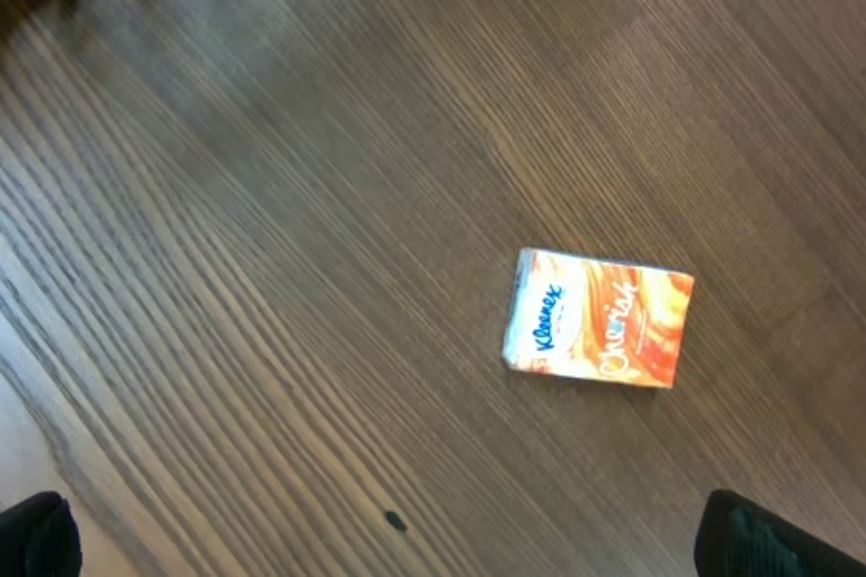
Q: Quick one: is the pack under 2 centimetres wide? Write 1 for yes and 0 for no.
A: 0
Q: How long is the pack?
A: Best guess, 7.5 centimetres.
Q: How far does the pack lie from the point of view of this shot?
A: 26.6 centimetres, roughly.
